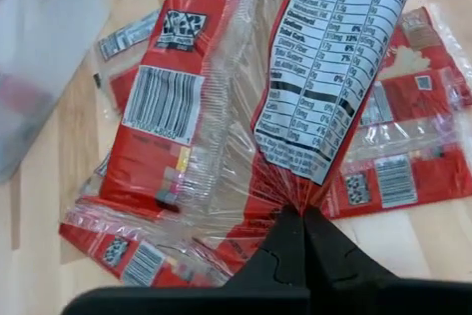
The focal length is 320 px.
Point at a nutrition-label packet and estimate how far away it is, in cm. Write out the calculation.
Location: (339, 19)
Opposite edges: (272, 43), (368, 87)
Apparent size = sqrt((368 - 272)**2 + (87 - 43)**2) = 106 px
Actual size ~ 4.2 cm
Depth = focal length * actual size / apparent size = 320 * 4.2 / 106 = 12.7 cm
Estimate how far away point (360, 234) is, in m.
0.26
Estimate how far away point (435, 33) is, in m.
0.29
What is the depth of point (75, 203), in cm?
30.1
